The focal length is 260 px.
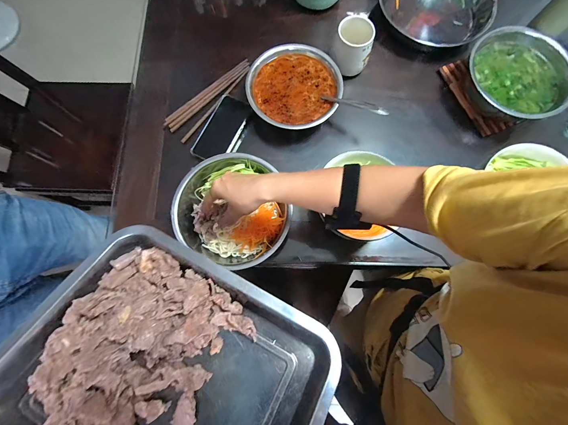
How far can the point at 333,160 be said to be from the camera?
1.685 feet

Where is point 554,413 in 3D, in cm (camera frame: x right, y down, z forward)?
(16.4, 12.2, 15.5)

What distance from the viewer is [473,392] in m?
0.203

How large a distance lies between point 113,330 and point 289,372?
18.2 cm

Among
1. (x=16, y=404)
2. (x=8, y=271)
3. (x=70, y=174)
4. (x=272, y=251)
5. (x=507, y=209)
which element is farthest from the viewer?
(x=70, y=174)

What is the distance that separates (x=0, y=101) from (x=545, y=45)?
1.708 metres

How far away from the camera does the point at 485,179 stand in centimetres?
23.2

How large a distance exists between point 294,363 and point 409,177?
240 mm

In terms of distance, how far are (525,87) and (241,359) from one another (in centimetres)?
79.1

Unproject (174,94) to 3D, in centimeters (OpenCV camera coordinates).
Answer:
(-26.9, -29.0, 63.1)

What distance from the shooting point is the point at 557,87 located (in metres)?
0.570

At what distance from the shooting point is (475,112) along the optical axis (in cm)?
60.3

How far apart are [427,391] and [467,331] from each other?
115 millimetres

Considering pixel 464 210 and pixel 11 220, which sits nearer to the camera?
pixel 464 210

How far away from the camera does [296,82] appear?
1.901 ft

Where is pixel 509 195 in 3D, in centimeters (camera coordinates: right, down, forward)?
(18.6, -1.4, 21.0)

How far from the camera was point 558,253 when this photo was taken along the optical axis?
0.180m

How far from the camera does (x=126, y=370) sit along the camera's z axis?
25.3cm

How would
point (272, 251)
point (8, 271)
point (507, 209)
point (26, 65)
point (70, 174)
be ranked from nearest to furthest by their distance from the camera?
point (507, 209), point (272, 251), point (8, 271), point (70, 174), point (26, 65)

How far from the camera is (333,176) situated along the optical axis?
0.326 m

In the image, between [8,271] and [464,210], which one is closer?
[464,210]

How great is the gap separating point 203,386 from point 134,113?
58.5 centimetres

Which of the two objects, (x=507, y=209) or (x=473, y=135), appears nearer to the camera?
(x=507, y=209)
